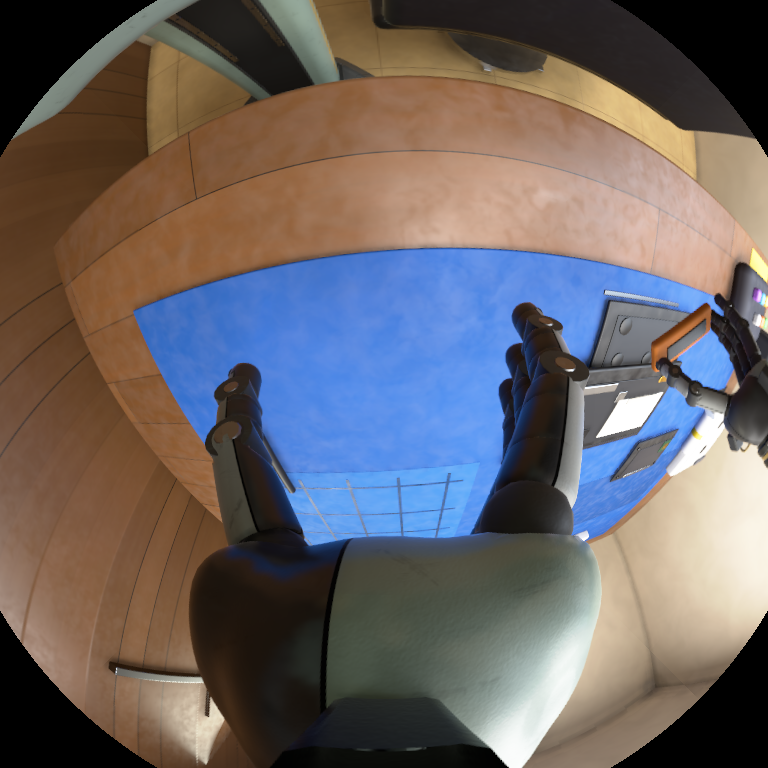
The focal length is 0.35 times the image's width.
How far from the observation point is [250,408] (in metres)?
0.10

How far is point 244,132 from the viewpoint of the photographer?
201 millimetres

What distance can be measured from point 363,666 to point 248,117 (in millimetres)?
441

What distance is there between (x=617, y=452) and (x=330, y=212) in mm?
976

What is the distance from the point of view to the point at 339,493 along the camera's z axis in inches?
25.24

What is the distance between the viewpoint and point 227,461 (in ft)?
0.25

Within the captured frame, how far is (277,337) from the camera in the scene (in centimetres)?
38.0

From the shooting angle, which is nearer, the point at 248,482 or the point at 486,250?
the point at 248,482

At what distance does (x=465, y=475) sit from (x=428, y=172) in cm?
60.7

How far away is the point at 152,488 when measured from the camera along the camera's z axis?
0.78 meters

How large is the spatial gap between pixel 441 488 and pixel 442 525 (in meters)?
0.26

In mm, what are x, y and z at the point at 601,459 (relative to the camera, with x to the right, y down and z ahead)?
(676, 235, 621)

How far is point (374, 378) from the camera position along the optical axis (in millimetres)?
428

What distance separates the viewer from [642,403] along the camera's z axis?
0.44m

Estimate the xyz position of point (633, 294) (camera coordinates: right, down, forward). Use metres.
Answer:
(0.450, -0.162, 0.317)

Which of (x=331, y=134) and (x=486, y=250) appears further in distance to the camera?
(x=486, y=250)

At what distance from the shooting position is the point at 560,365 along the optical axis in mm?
68

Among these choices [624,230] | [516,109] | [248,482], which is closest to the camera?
[248,482]

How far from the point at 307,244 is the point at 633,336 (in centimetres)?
59.0

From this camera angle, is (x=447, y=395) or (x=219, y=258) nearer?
(x=219, y=258)

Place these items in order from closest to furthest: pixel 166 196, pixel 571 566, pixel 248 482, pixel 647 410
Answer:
1. pixel 571 566
2. pixel 248 482
3. pixel 166 196
4. pixel 647 410

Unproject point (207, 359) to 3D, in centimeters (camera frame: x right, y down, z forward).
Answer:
(-30.8, -4.3, 39.8)

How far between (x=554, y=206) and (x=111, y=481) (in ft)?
4.63
